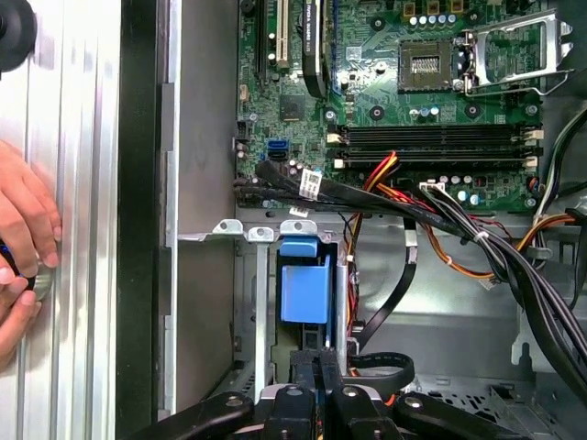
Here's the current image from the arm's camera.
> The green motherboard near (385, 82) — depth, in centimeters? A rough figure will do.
30 centimeters
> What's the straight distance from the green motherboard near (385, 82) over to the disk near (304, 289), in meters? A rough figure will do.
0.21 meters
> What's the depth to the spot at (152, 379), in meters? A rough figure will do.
0.16 meters
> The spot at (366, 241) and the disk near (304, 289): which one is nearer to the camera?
The disk near (304, 289)
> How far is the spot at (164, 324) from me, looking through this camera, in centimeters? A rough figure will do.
17 centimeters
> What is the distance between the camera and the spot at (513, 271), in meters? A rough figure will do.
0.22 meters
